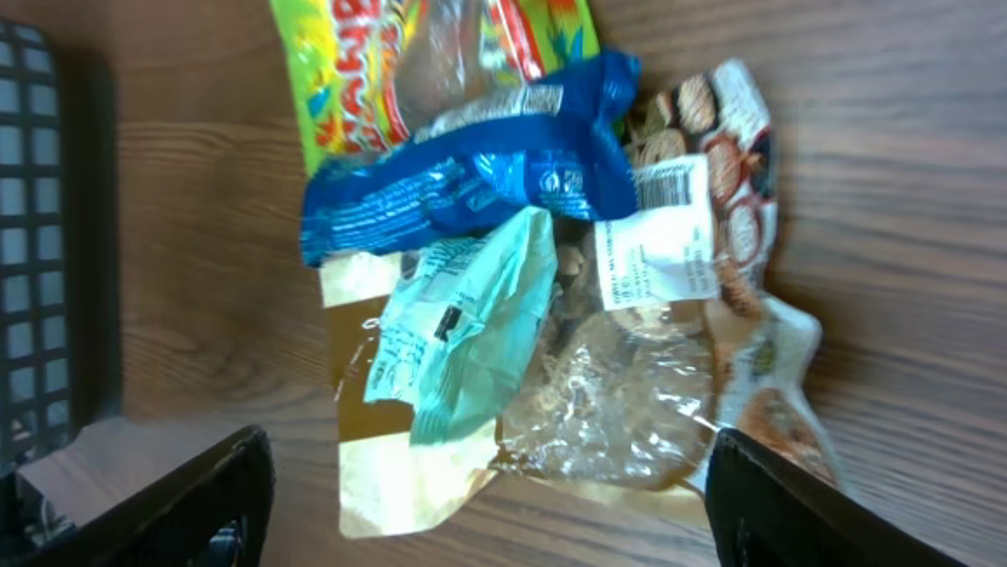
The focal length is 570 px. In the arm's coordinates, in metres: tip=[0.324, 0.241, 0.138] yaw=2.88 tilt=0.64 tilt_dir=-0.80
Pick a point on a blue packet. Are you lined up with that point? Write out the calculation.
Blue packet: at (520, 150)
Spot straight below the gripper: (666, 325)
Gap right in the picture ≈ -0.042 m
Gap up in the picture ≈ 0.056 m
Picture right, in the arm's axes = (cos(yaw), sin(yaw)) = (cos(2.88), sin(2.88)) = (-0.966, 0.259)
Picture up, in the arm's axes = (-sin(yaw), cos(yaw)) = (-0.259, -0.966)
Move = gap right × picture right + gap up × picture up = -0.042 × (-0.966, 0.259) + 0.056 × (-0.259, -0.966) = (0.026, -0.065) m
Target = tip + move = (0.324, 0.241) + (0.026, -0.065) = (0.350, 0.176) m
Length of the move = √(0.026² + (-0.065)²) = 0.070 m
Lined up (within 0.02 m)? 0.070 ≥ 0.02, so no
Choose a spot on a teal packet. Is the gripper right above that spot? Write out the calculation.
Teal packet: at (463, 315)
Spot straight below the gripper: (666, 325)
Gap right in the picture ≈ -0.049 m
Gap up in the picture ≈ 0.005 m
Picture right, in the arm's axes = (cos(yaw), sin(yaw)) = (cos(2.88), sin(2.88)) = (-0.966, 0.259)
Picture up, in the arm's axes = (-sin(yaw), cos(yaw)) = (-0.259, -0.966)
Move = gap right × picture right + gap up × picture up = -0.049 × (-0.966, 0.259) + 0.005 × (-0.259, -0.966) = (0.046, -0.018) m
Target = tip + move = (0.324, 0.241) + (0.046, -0.018) = (0.370, 0.223) m
Length of the move = √(0.046² + (-0.018)²) = 0.049 m
Lined up (within 0.02 m)? 0.049 ≥ 0.02, so no
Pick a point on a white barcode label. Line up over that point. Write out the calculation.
White barcode label: at (656, 270)
Spot straight below the gripper: (666, 325)
Gap right in the picture ≈ -0.005 m
Gap up in the picture ≈ 0.017 m
Picture right, in the arm's axes = (cos(yaw), sin(yaw)) = (cos(2.88), sin(2.88)) = (-0.966, 0.259)
Picture up, in the arm's axes = (-sin(yaw), cos(yaw)) = (-0.259, -0.966)
Move = gap right × picture right + gap up × picture up = -0.005 × (-0.966, 0.259) + 0.017 × (-0.259, -0.966) = (0.000, -0.018) m
Target = tip + move = (0.324, 0.241) + (0.000, -0.018) = (0.324, 0.223) m
Length of the move = √(0.000² + (-0.018)²) = 0.018 m
Lined up already (within 0.02 m)? 0.018 < 0.02, so yes
